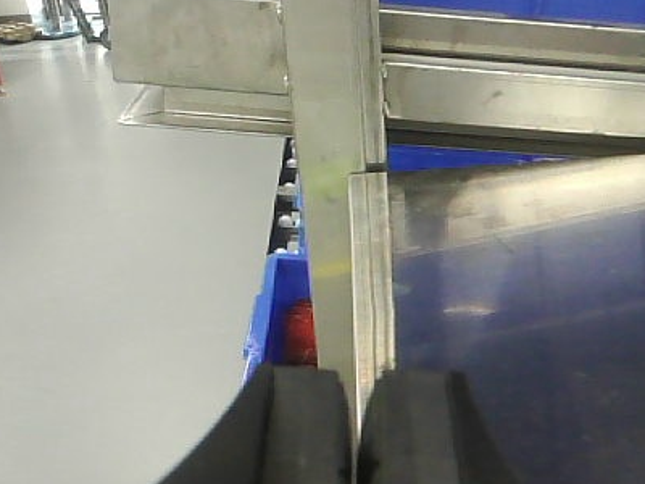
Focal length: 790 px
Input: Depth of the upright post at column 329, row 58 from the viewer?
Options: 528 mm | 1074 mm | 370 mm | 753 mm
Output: 528 mm
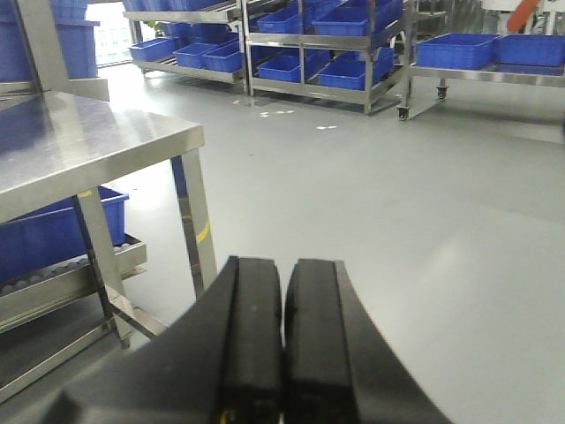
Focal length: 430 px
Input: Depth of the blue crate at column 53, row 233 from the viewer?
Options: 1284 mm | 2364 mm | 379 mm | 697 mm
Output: 1284 mm
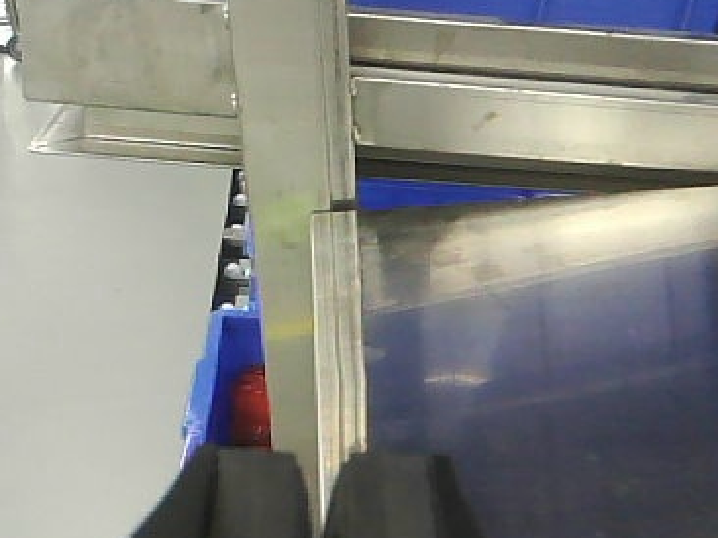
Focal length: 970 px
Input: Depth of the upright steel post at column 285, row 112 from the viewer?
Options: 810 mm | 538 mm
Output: 538 mm
